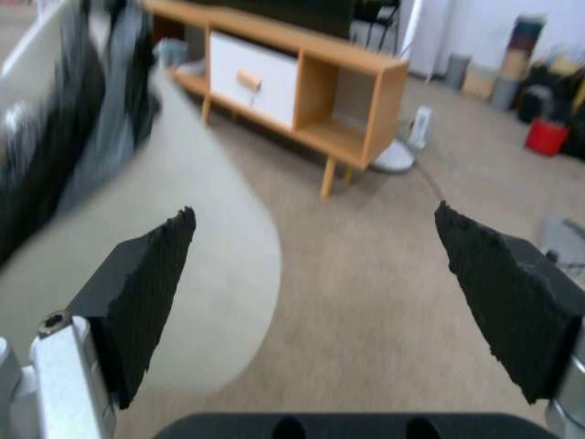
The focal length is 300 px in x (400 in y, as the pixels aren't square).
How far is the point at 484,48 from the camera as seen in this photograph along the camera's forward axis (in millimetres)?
3361

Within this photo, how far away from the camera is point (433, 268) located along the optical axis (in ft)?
3.089

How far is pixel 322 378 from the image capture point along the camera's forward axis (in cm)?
61.9

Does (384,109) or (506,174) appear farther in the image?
(506,174)

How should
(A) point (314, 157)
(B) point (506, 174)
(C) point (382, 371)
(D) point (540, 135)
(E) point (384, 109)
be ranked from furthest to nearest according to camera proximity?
1. (D) point (540, 135)
2. (B) point (506, 174)
3. (A) point (314, 157)
4. (E) point (384, 109)
5. (C) point (382, 371)

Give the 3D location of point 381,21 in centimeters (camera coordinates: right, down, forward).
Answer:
(86.3, -144.2, 287.7)

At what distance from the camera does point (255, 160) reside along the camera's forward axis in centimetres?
129.9

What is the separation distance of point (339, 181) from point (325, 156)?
0.631 feet

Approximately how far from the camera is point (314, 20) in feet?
4.363

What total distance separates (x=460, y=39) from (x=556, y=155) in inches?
73.67

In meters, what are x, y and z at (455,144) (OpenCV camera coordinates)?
(1.045, -0.359, 1.901)

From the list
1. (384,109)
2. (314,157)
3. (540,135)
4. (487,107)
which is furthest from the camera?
(487,107)

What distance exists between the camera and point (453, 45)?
352.2 centimetres

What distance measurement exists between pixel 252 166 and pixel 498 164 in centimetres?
147.8

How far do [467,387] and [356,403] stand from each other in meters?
0.267

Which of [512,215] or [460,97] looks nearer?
[512,215]

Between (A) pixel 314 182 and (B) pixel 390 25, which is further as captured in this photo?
(B) pixel 390 25

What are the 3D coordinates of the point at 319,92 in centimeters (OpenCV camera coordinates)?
(10.8, -38.5, 120.6)

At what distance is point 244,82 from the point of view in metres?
1.212

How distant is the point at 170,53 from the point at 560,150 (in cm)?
257.0

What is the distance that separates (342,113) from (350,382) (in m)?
0.945

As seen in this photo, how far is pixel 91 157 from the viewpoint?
0.176 metres

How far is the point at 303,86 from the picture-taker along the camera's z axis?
1094mm
